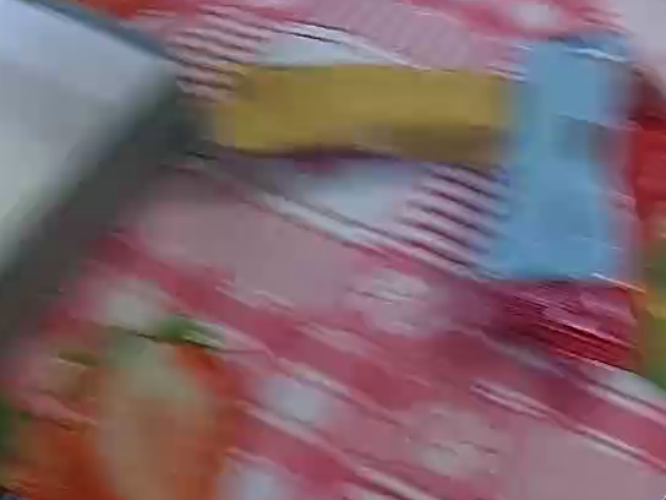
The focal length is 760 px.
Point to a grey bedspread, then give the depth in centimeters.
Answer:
I can't answer that: there isn't a grey bedspread in the photo.
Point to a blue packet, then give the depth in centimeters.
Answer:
(560, 159), 19.1 centimeters
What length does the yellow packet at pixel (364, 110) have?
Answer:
8.7 centimeters
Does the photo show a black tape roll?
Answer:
no
